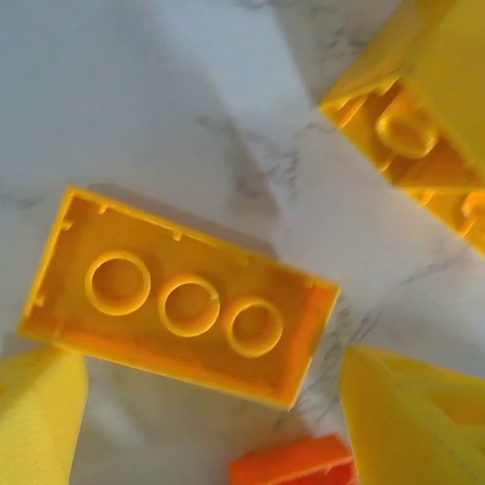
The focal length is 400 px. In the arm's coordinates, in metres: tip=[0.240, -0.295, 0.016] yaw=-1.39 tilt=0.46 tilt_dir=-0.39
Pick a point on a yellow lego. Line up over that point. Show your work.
Yellow lego: at (135, 290)
Where the gripper would land: (213, 364)
Gap right in the image: about -0.019 m
Gap up in the image: about 0.020 m
Image right, in the arm's axes = (cos(yaw), sin(yaw)) = (cos(-1.39), sin(-1.39)) = (0.180, -0.984)
Image up, in the arm's axes = (-sin(yaw), cos(yaw)) = (0.984, 0.180)
Move = gap right * image right + gap up * image up = -0.019 * (0.180, -0.984) + 0.020 * (0.984, 0.180) = (0.016, 0.022) m
Goal = tip + move = (0.240, -0.295) + (0.016, 0.022) = (0.256, -0.273) m
Length of the move = sqrt(0.016^2 + 0.022^2) = 0.027 m
Lined up before the move (within 0.02 m)? 0.027 >= 0.02, so no
